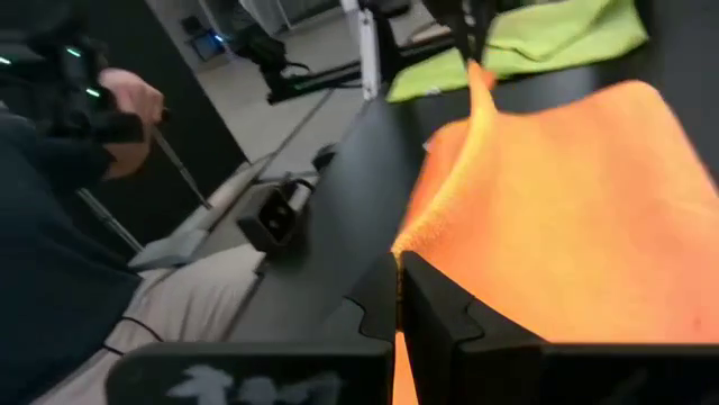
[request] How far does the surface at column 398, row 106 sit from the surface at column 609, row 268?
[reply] 0.345 meters
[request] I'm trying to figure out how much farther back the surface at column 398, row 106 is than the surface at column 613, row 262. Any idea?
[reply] 0.288 meters
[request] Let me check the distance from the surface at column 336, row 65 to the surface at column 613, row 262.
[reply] 0.633 meters
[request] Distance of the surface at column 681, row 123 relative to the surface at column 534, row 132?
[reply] 0.100 meters
